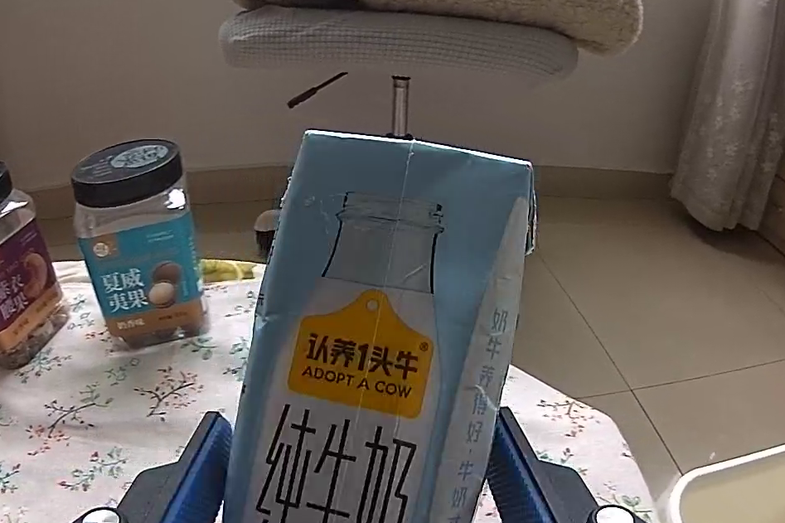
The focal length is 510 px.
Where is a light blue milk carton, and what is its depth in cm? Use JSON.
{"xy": [384, 324], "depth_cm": 9.6}
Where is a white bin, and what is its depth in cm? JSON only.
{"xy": [752, 485], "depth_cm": 30.6}
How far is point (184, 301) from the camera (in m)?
0.407
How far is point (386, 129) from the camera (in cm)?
123.8
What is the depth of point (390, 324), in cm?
9.6
